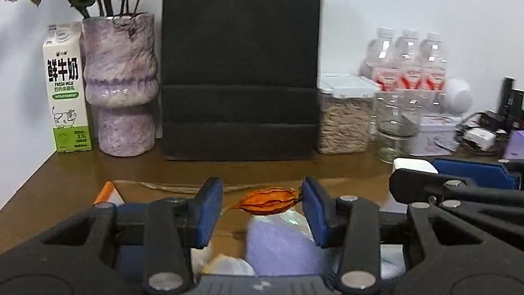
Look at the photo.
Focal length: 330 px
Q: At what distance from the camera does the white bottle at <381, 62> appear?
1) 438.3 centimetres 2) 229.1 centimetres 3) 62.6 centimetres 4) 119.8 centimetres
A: 3
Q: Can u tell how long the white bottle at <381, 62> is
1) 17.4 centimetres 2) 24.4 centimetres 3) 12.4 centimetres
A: 3
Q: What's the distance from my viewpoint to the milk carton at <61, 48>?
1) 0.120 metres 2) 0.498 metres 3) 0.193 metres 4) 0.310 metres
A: 2
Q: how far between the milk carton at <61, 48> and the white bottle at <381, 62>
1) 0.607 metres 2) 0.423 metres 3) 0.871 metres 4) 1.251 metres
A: 1
